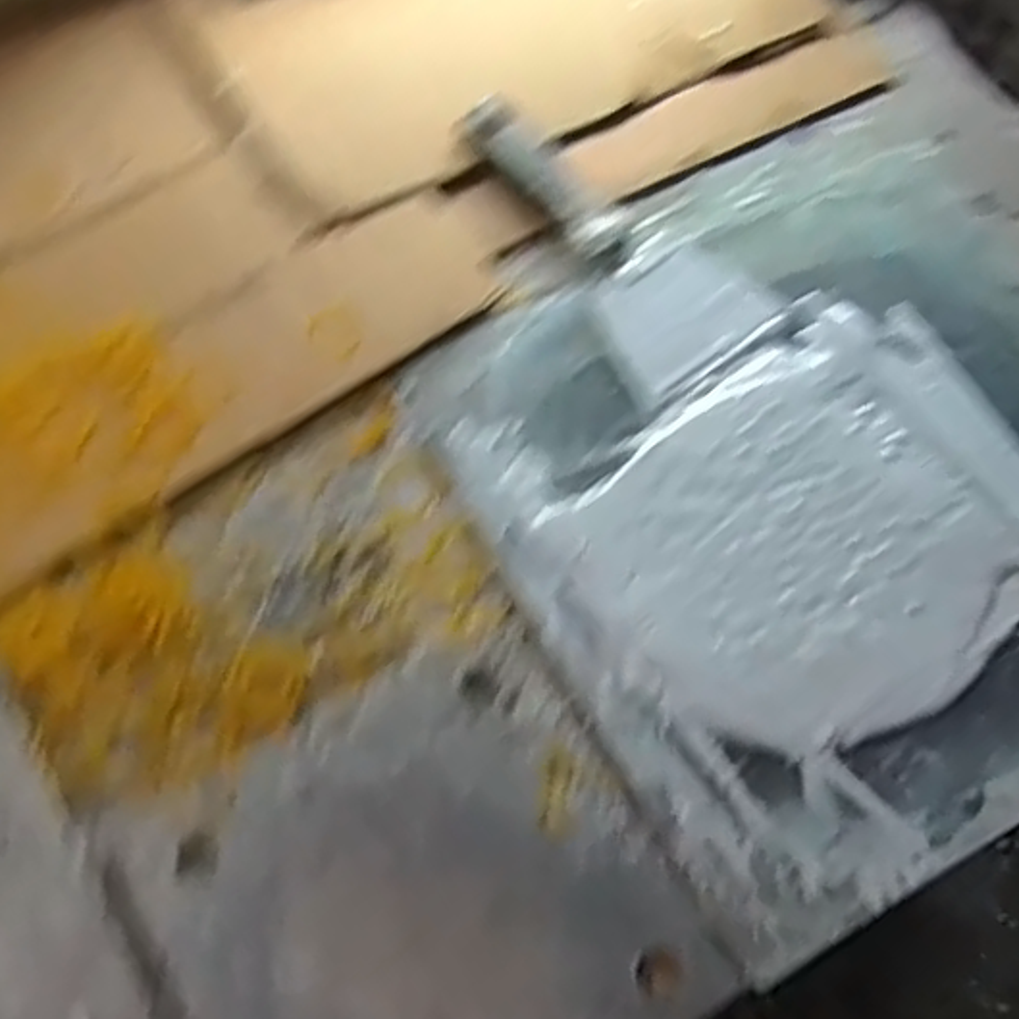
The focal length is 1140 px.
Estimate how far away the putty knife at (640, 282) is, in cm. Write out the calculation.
Opposite edges: (487, 98), (686, 391)
Actual span across the view ~ 19.8 cm
Apparent span = sqrt((686 - 487)**2 + (391 - 98)**2) = 354 px
Distance from the camera = focal length * actual span / apparent span = 1140 * 19.8 / 354 = 63.8 cm
